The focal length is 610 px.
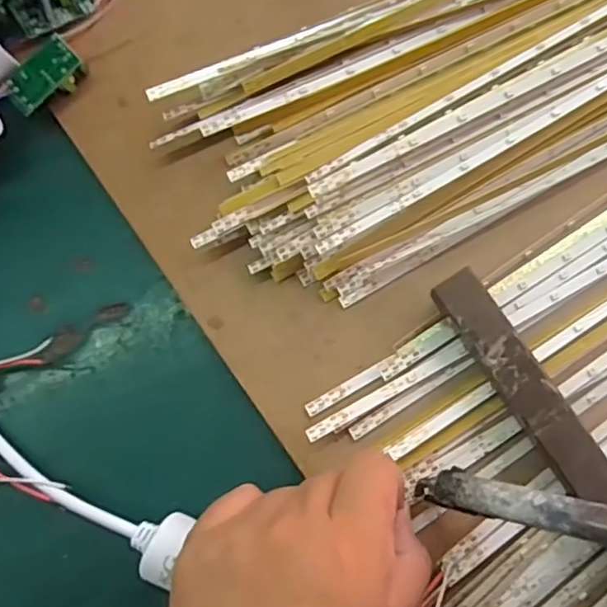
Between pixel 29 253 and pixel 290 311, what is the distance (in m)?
0.136

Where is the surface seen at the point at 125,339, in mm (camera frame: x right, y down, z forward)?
(-82, 17, 303)

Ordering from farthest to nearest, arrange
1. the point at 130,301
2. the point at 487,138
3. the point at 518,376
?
the point at 130,301 > the point at 487,138 > the point at 518,376

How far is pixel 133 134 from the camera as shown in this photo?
322mm

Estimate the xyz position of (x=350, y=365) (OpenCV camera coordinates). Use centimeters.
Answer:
(2.3, 2.9, 27.9)

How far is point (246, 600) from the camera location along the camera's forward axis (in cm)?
20.3

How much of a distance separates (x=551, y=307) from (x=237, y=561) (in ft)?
0.556

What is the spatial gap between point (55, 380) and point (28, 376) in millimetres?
14

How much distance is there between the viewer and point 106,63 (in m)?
0.333

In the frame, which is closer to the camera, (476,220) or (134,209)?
(476,220)

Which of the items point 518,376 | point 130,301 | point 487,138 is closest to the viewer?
point 518,376

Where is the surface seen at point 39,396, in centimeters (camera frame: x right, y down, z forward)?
(-12.0, 4.4, 30.3)

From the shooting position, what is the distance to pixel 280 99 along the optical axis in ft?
0.972

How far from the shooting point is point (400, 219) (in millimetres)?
280

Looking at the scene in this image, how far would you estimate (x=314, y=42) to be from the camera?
299 mm

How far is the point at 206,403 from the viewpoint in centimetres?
28.9

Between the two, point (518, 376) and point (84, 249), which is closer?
point (518, 376)

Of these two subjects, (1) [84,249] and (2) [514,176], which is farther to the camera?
(1) [84,249]

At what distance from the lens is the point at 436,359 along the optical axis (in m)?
0.268

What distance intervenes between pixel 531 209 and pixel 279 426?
0.157 meters

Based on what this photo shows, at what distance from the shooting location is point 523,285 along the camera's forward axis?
0.271m

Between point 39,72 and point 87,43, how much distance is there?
1.18 inches

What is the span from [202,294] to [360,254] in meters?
0.078
